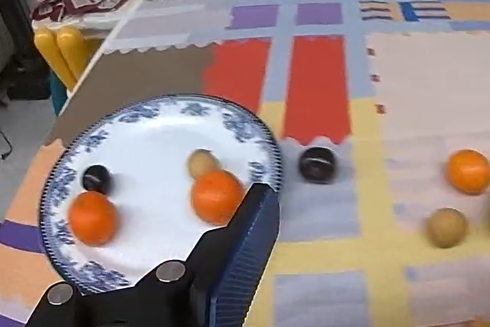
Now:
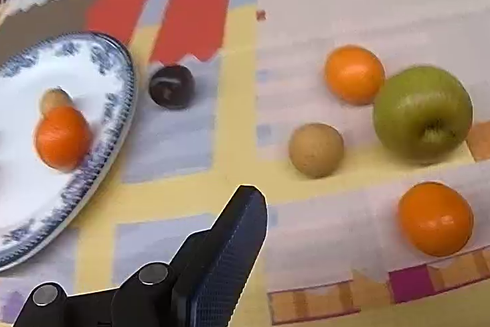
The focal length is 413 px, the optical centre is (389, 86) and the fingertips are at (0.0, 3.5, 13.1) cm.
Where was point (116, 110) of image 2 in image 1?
[265, 178]
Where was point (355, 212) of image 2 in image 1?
[474, 272]
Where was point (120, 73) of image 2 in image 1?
[261, 144]
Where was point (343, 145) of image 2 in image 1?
[466, 224]
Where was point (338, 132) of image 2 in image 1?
[463, 215]
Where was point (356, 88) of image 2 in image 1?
[473, 183]
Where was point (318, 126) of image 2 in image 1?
[450, 211]
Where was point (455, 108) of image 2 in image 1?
out of view
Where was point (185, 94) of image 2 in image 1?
[332, 173]
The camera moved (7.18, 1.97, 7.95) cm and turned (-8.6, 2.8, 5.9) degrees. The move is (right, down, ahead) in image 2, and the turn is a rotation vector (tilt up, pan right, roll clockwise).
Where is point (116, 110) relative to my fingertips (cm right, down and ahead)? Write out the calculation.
Same point in image 1: (265, 178)
Lens distortion: too large to triangulate
Depth by eye: about 22.1 cm
Right of the camera: about -17.5 cm
Down from the camera: about 1.5 cm
From the fingertips = (right, down, depth) - fingertips = (-17.5, 1.5, 22.1) - (0.0, 3.5, 13.1) = (-17.5, -2.0, 9.0) cm
Would closing now pinch that exact spot? no
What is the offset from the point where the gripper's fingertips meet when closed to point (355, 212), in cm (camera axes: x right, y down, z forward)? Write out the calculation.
Same point in image 1: (474, 272)
Lens distortion: too large to triangulate
Depth by eye: about 19.5 cm
Right of the camera: about -1.7 cm
Down from the camera: about 6.2 cm
From the fingertips = (right, down, depth) - fingertips = (-1.7, 6.2, 19.5) - (0.0, 3.5, 13.1) = (-1.7, 2.7, 6.4) cm
Would closing now pinch that exact spot? no
